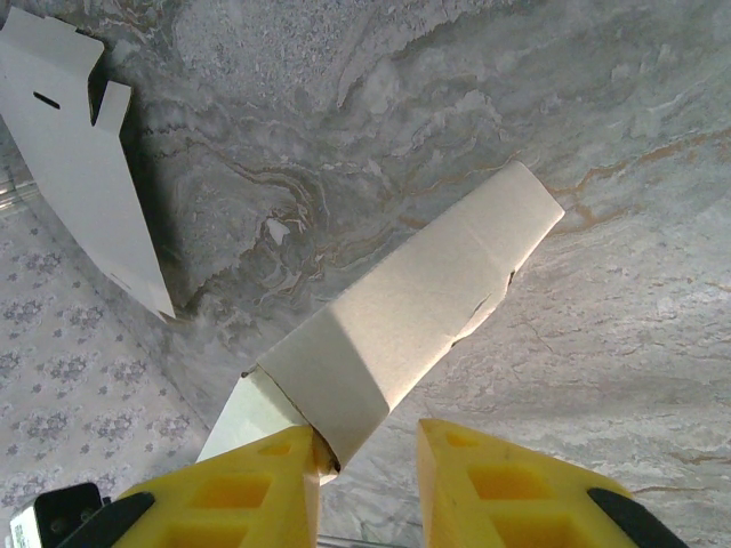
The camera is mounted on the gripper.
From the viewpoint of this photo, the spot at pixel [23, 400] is 64.8 cm away.
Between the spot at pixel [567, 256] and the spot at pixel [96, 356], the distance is 75.9 cm.
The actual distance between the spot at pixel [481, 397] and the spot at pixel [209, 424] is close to 56.6 cm.
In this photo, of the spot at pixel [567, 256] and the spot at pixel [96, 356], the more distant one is the spot at pixel [96, 356].
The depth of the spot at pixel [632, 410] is 19.3 cm.
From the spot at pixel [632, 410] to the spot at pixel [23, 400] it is 77.9 cm.
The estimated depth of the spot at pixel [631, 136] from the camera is 14.1 cm.
